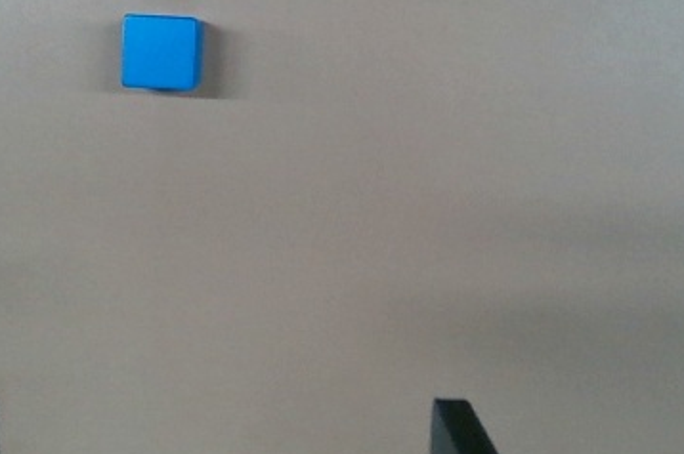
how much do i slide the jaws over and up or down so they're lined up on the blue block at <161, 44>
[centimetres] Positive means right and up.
[-5.8, 9.0]
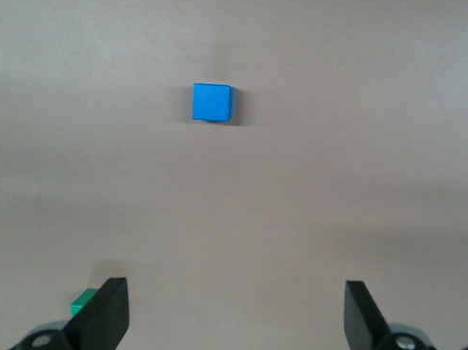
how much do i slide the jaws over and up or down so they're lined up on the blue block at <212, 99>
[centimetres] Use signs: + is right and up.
[-5.6, 9.6]
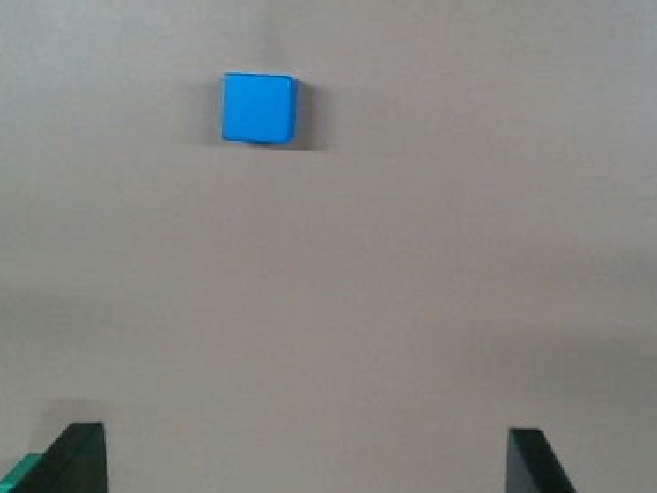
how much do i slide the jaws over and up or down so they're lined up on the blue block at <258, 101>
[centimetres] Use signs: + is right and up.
[-5.8, 9.0]
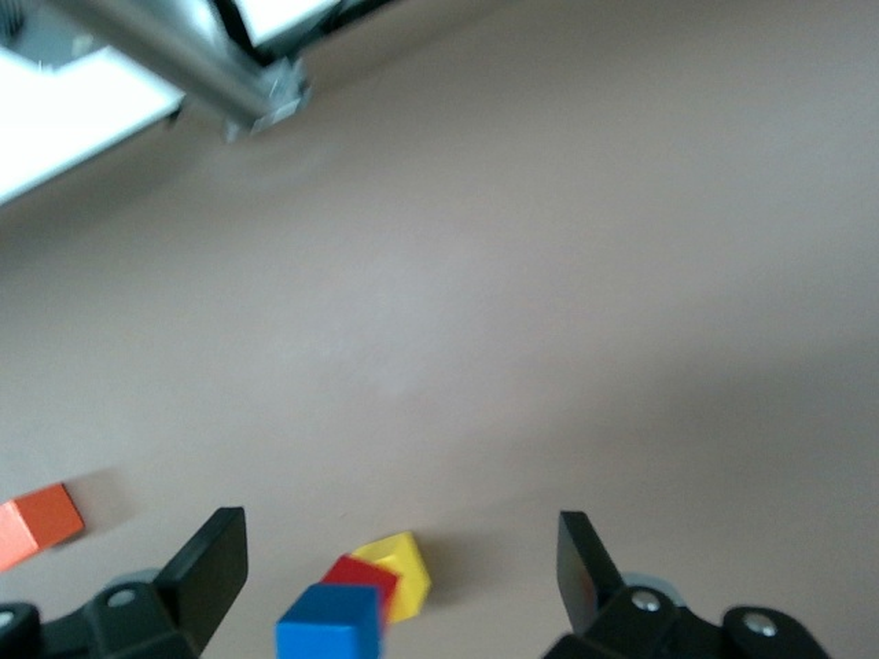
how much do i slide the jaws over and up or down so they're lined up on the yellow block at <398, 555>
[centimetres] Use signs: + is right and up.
[-2.1, -14.3]
